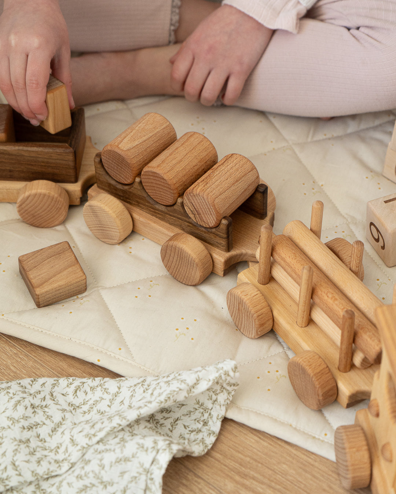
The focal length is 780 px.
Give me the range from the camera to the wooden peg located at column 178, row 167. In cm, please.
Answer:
around 61.0 cm
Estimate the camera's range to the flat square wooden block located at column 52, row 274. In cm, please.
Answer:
around 60.9 cm
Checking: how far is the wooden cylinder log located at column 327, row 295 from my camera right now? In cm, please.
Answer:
around 54.2 cm
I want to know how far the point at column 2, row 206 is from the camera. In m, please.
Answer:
around 0.689 m
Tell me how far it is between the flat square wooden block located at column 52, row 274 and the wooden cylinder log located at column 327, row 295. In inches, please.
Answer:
around 8.5 in
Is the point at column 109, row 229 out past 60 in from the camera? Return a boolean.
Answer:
false
